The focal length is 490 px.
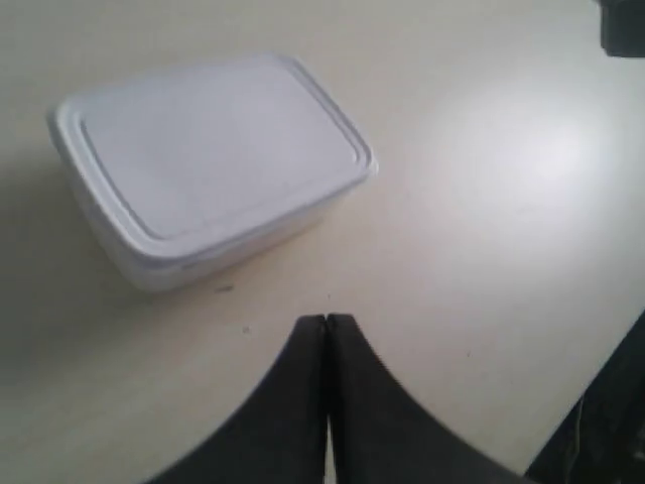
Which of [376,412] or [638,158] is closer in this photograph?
[376,412]

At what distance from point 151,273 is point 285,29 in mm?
308

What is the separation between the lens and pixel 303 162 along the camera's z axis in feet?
1.090

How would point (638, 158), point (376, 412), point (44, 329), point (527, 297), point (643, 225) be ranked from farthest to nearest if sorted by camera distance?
point (638, 158)
point (643, 225)
point (527, 297)
point (44, 329)
point (376, 412)

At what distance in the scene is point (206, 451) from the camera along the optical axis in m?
0.065

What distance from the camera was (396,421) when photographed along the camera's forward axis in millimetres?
73

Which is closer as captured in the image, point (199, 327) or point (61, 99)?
point (199, 327)

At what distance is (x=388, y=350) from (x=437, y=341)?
42mm

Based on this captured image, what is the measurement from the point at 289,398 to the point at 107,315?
0.253 meters

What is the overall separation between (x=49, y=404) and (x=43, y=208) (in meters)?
0.124

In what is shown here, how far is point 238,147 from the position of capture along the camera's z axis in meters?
0.321

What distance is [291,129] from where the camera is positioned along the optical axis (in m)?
0.345

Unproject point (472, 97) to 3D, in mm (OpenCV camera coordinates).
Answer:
(161, -130, 531)

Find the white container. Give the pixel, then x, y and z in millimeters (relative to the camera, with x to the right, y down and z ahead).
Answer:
(208, 161), at (-70, -36, 307)

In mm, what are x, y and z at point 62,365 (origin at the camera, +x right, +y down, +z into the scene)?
(-143, 81, 278)

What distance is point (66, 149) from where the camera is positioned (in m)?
0.283

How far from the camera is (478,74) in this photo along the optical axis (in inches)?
21.93

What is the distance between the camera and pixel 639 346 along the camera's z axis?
42.2 cm
